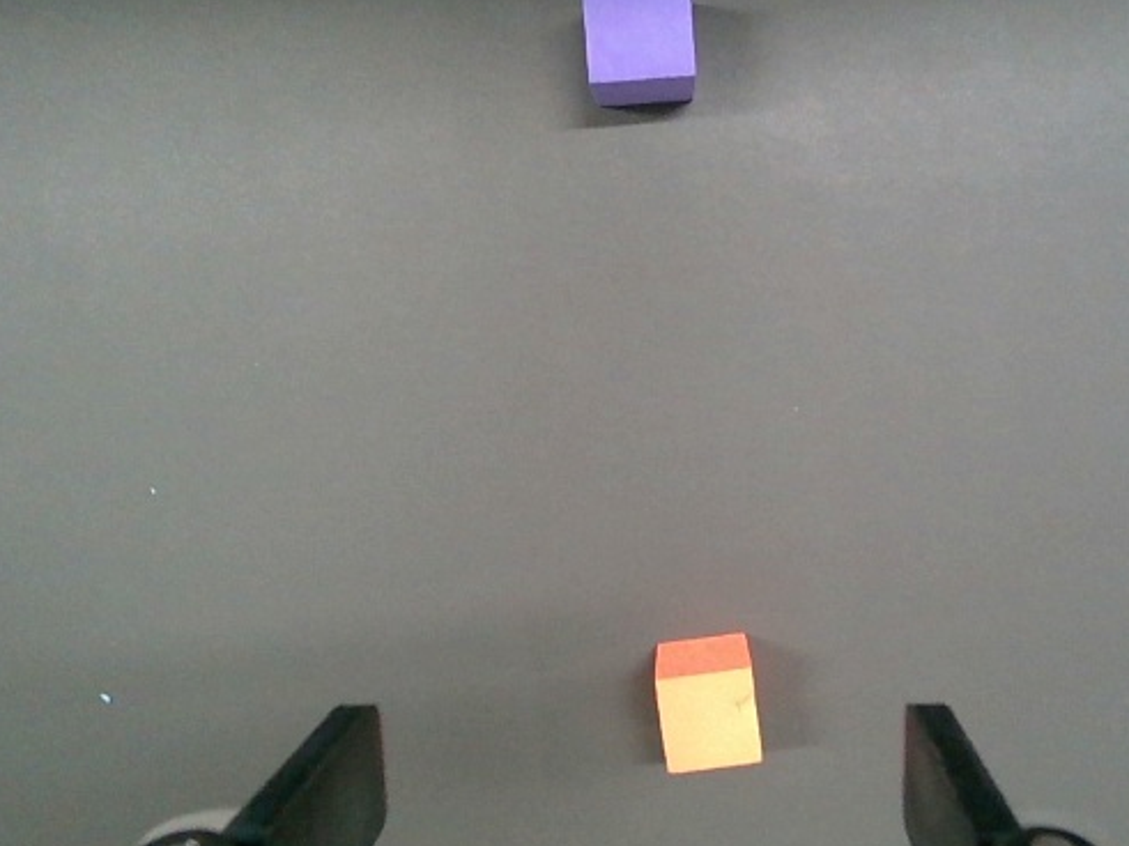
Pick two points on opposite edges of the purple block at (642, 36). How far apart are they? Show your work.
True size ≈ 6.0 cm
Edges: (587, 41), (693, 33)
Size in pixels = √((693 - 587)² + (41 - 33)²) = 106 px
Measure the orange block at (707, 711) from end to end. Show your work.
True size ≈ 8.0 cm
Edges: (698, 640), (715, 768)
Size in pixels = √((715 - 698)² + (768 - 640)²) = 129 px
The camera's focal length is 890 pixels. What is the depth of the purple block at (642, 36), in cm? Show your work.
Depth = focal length × true size / size in pixels = 890 × 6.0 / 106 = 50.4 cm
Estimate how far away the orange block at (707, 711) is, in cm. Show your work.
Depth = focal length × true size / size in pixels = 890 × 8.0 / 129 = 55.2 cm
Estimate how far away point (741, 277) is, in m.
0.58
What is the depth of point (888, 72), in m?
0.56
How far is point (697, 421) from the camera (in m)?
0.59
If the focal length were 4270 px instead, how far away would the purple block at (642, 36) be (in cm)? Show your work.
Depth = focal length × true size / size in pixels = 4270 × 6.0 / 106 = 241.7 cm
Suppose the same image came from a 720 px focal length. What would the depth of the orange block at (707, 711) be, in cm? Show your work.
Depth = focal length × true size / size in pixels = 720 × 8.0 / 129 = 44.7 cm
